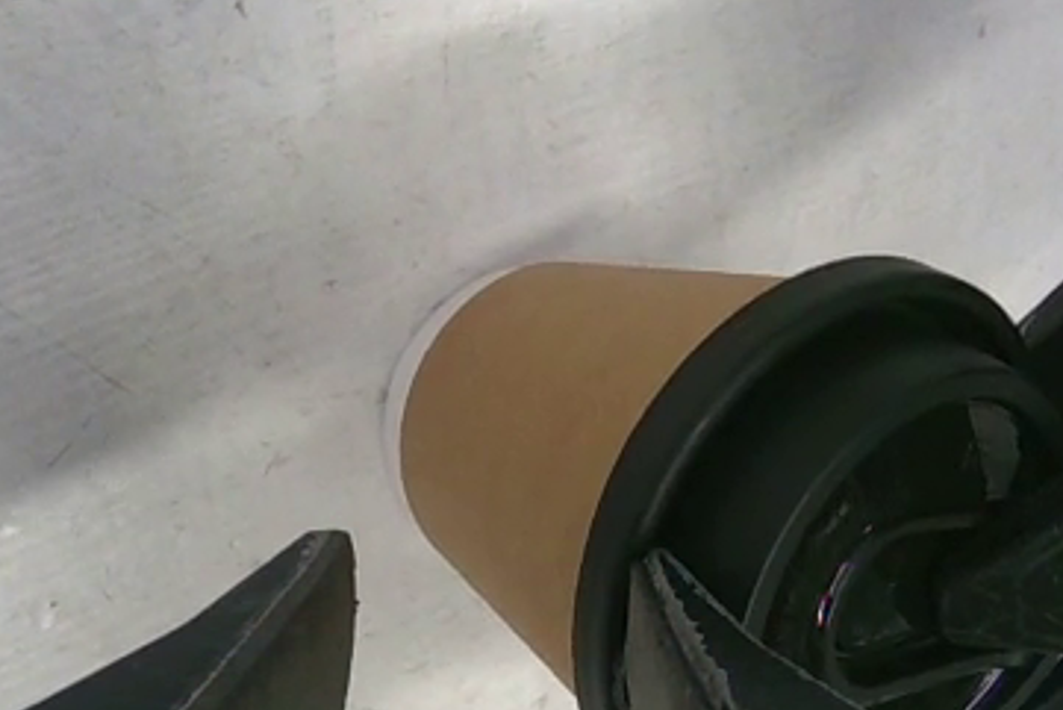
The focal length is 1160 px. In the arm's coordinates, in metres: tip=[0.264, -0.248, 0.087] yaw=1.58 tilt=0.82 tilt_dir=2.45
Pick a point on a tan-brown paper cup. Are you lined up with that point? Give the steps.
Tan-brown paper cup: pixel (519, 393)
Where the gripper would land if lowered straight down: (256, 422)
Offset right in the picture ≈ 0.024 m
Offset up in the picture ≈ 0.014 m
Picture right, in the arm's axes = (cos(yaw), sin(yaw)) = (cos(1.58), sin(1.58)) = (-0.009, 1.000)
Picture up, in the arm's axes = (-sin(yaw), cos(yaw)) = (-1.000, -0.009)
Move = offset right × picture right + offset up × picture up = 0.024 × (-0.009, 1.000) + 0.014 × (-1.000, -0.009) = (-0.014, 0.024) m
New position = tip + move = (0.264, -0.248) + (-0.014, 0.024) = (0.250, -0.224) m
Distance to move = √((-0.014)² + 0.024²) = 0.028 m
Lined up (within 0.02 m)? 0.028 ≥ 0.02, so no
